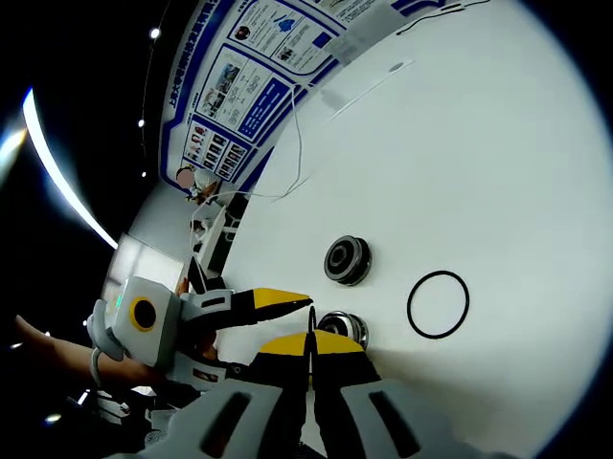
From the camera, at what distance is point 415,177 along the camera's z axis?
165 millimetres

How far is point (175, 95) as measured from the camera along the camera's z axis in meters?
1.822

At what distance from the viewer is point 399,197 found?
0.564 ft

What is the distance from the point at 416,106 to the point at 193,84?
283.6 centimetres

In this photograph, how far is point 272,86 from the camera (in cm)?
178.1

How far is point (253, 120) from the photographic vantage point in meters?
2.244

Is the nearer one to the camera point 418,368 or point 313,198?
point 418,368

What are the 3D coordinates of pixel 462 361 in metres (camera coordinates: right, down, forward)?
(0.085, 0.070, 0.073)

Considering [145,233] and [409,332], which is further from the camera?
[145,233]

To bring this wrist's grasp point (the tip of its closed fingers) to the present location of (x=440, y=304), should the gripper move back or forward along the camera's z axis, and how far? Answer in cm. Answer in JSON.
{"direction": "back", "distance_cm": 2.2}

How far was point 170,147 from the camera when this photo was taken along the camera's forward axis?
2.743 metres

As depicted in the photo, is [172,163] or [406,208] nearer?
[406,208]

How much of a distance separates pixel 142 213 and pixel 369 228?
16.296 feet

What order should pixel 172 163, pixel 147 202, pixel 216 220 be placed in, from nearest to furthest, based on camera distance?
pixel 216 220
pixel 172 163
pixel 147 202

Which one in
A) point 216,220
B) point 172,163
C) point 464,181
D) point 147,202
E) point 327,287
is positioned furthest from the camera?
point 147,202

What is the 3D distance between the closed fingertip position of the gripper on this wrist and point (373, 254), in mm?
82

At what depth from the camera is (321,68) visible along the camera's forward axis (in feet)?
5.055

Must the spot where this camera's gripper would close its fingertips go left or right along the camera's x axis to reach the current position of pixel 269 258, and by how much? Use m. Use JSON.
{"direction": "left", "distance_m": 0.076}

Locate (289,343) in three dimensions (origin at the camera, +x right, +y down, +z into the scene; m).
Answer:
(-0.010, 0.052, 0.088)

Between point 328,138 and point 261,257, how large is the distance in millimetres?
290

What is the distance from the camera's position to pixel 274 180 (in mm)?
599

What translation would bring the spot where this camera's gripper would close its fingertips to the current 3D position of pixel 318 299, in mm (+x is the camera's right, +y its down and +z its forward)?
(4, 3, 76)

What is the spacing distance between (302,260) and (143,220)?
4.823 m

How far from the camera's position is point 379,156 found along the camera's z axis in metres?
0.224

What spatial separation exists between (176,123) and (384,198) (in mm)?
3464

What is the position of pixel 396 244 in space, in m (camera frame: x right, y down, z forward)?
(0.070, 0.006, 0.155)

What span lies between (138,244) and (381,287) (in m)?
4.891
